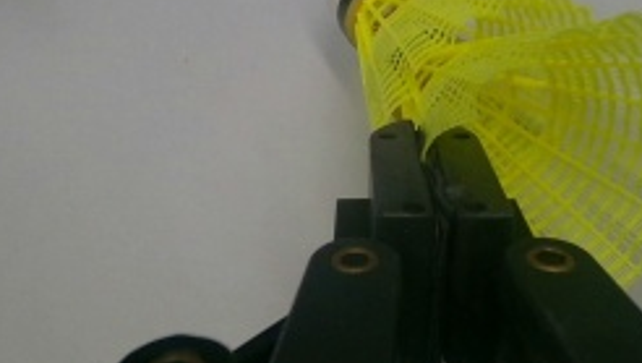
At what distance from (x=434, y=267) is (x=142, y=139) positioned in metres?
0.135

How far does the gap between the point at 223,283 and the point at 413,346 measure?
0.313ft

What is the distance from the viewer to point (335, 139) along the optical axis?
6.91 inches

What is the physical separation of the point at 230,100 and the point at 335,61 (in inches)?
1.44

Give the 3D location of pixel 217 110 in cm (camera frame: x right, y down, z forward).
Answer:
(-3.3, -2.3, 18.8)

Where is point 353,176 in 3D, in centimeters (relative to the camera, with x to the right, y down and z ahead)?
(1.0, -0.2, 17.0)

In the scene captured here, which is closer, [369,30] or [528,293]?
[528,293]

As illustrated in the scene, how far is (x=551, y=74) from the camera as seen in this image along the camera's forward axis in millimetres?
146

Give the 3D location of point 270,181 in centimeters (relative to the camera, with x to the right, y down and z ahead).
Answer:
(-1.5, 0.0, 17.5)

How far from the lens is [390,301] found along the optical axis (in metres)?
0.065

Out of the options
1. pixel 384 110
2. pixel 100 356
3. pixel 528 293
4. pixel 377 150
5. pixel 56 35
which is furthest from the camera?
pixel 56 35

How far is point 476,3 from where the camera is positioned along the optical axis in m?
0.156

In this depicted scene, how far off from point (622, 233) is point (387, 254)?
89 millimetres

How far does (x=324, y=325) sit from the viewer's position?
6.2 cm

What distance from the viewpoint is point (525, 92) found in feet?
0.505

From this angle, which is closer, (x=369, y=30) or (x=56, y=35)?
(x=369, y=30)

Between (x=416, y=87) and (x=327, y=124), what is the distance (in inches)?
1.97

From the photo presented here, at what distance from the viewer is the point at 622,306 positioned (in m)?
0.061

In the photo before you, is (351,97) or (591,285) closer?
(591,285)

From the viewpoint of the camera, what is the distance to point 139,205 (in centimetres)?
18.1

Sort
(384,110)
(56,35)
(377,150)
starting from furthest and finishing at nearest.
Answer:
1. (56,35)
2. (384,110)
3. (377,150)

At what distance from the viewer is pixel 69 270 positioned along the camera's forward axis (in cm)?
17.8
